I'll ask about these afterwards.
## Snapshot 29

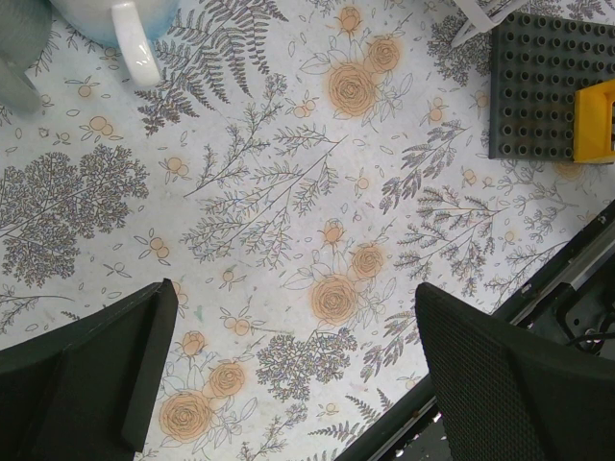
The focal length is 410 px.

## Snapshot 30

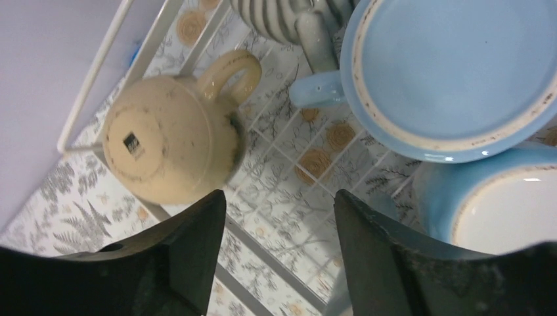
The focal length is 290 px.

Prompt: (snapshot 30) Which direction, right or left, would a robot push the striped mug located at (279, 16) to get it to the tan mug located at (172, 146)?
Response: Left.

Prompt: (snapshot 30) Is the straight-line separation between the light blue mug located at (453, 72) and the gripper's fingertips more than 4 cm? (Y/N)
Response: Y.

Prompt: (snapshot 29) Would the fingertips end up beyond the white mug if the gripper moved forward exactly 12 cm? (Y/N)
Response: N.

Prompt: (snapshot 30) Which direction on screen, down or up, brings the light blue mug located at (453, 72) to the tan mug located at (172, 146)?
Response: Down.

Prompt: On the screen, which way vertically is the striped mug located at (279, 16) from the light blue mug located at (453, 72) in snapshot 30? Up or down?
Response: Up.

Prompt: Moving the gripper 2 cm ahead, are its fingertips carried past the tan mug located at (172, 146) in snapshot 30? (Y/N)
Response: N.

